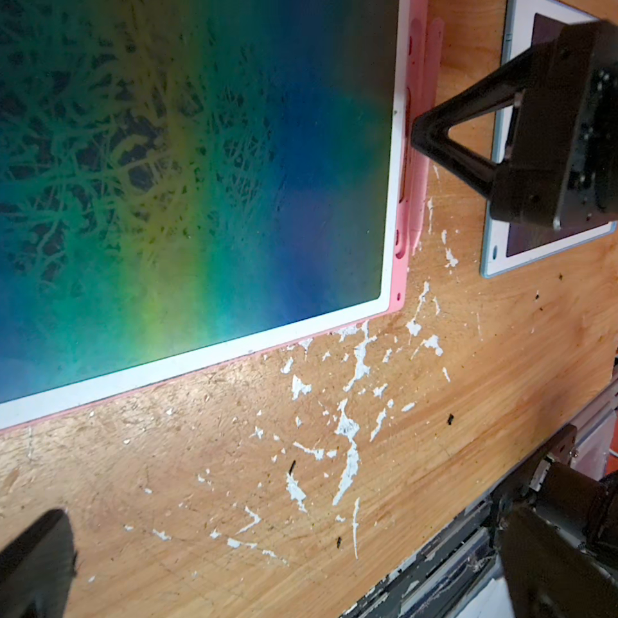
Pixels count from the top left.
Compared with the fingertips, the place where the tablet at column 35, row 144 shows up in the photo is higher.
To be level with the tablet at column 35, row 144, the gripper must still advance 8.3 centimeters.
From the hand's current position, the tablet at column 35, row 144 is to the left.
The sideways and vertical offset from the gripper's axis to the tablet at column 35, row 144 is 8.2 centimeters to the left and 6.4 centimeters up.
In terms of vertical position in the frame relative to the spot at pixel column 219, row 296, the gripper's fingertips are further down.
